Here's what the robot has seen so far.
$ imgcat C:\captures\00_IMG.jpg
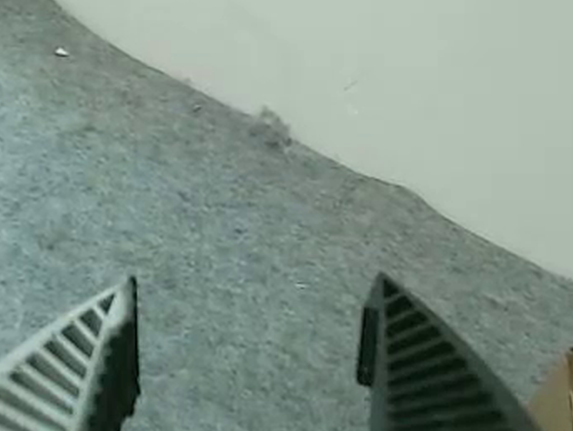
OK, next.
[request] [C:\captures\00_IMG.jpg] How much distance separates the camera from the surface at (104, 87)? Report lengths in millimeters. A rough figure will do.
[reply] 481
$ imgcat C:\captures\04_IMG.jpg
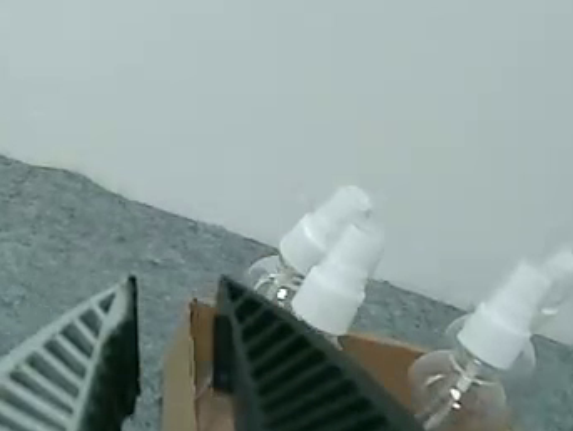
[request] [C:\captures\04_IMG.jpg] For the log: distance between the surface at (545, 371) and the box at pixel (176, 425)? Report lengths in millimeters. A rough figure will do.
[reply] 305
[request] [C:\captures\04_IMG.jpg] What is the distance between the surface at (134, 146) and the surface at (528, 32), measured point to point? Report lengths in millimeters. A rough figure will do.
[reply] 263
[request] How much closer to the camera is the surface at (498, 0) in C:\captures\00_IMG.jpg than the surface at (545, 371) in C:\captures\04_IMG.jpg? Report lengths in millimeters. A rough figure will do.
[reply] 102
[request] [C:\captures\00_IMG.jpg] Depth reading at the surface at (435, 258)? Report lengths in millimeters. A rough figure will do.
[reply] 443
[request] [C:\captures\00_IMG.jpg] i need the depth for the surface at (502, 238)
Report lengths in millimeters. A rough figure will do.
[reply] 486
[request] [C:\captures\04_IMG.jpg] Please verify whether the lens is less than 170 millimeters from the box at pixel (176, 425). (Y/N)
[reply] N.
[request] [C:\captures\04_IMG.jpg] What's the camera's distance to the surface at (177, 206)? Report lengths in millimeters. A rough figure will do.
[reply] 531
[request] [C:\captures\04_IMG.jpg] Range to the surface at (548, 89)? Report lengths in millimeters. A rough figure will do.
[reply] 487
